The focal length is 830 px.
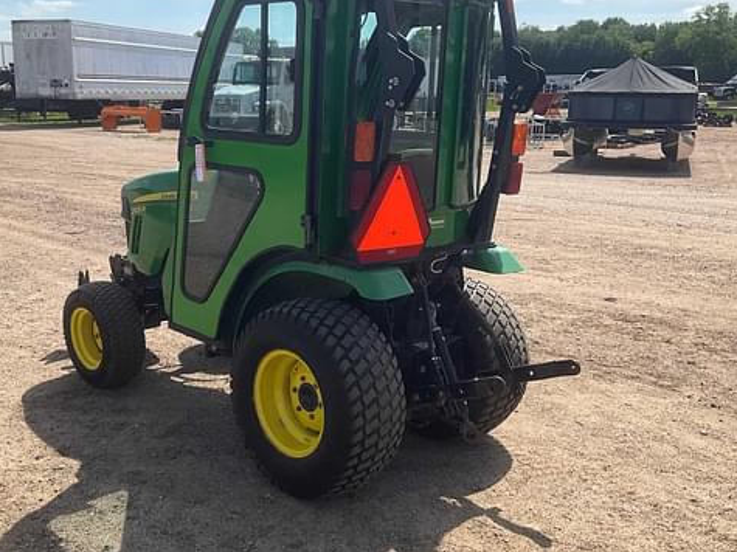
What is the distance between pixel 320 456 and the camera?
135 inches

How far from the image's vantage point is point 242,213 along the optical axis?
12.7 ft

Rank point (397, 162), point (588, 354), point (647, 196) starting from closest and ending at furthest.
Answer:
point (397, 162), point (588, 354), point (647, 196)

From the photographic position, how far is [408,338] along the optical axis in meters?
3.92

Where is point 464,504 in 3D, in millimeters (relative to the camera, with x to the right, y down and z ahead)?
(422, 1006, 3668)

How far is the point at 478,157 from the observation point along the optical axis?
4.13 m

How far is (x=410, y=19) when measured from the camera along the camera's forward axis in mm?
3638

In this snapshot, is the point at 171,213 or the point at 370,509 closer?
the point at 370,509

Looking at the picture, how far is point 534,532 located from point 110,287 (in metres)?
2.74

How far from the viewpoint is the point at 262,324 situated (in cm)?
359

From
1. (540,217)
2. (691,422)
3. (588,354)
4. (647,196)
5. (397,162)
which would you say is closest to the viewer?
(397,162)

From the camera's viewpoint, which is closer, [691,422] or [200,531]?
[200,531]

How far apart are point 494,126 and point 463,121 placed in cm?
26

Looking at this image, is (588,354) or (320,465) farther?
(588,354)

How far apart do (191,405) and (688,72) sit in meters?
21.4

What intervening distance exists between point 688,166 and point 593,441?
44.5ft

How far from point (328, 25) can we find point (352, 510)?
2.05 metres

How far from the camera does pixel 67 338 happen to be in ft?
16.2

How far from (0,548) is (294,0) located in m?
2.50

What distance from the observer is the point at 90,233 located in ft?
30.3

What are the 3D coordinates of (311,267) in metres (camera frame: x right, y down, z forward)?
(-0.25, -0.04, 3.62)

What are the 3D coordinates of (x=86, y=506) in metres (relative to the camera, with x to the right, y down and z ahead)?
(-1.22, 1.00, 3.56)

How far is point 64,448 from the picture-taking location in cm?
411
